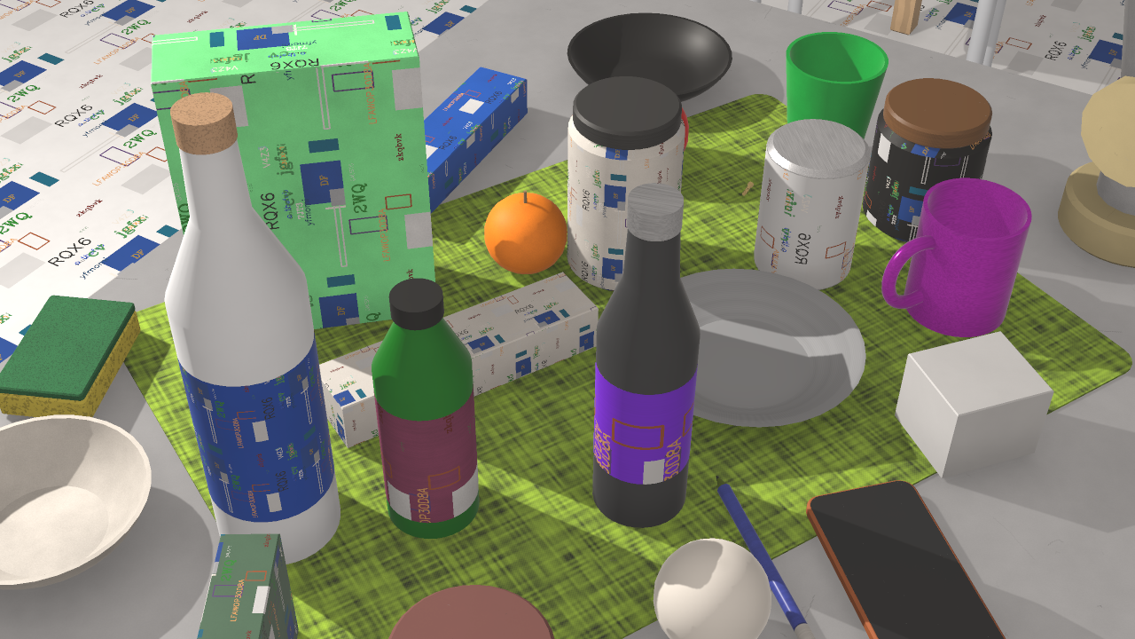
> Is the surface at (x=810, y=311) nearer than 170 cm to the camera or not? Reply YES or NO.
YES.
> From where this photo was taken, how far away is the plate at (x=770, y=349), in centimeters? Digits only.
100
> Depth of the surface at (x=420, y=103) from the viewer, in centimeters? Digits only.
92
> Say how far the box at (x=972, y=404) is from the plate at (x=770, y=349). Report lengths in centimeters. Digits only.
16
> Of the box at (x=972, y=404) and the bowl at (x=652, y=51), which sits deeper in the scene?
bowl
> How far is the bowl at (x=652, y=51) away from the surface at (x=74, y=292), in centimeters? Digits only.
129
